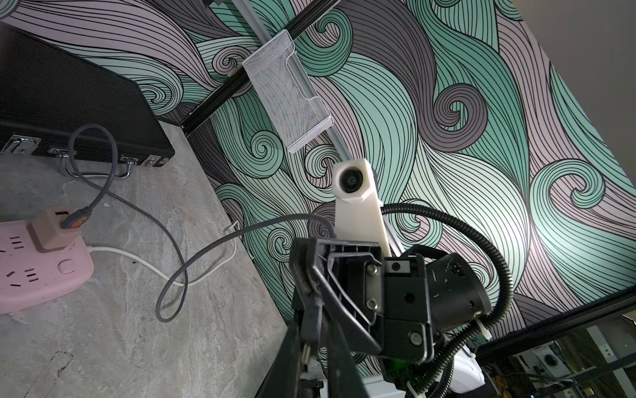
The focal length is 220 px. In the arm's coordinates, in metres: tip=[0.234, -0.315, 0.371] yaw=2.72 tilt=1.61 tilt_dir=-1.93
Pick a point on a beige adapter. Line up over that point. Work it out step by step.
Beige adapter: pixel (52, 230)
Spot straight below the gripper: below the picture
Gap right in the picture ≈ -0.150 m
Gap up in the picture ≈ 0.170 m
Picture right, in the arm's axes = (cos(yaw), sin(yaw)) = (cos(2.72), sin(2.72)) = (-0.912, 0.409)
Picture up, in the arm's axes = (-sin(yaw), cos(yaw)) = (-0.409, -0.912)
Move = gap right · picture right + gap up · picture up = -0.150 · (-0.912, 0.409) + 0.170 · (-0.409, -0.912) = (0.067, -0.216) m
Target = tip + move = (0.234, -0.315) + (0.067, -0.216) = (0.301, -0.531) m
Length of the move = √(0.067² + (-0.216)²) = 0.226 m
Already lined up (within 0.02 m)? 0.226 ≥ 0.02, so no
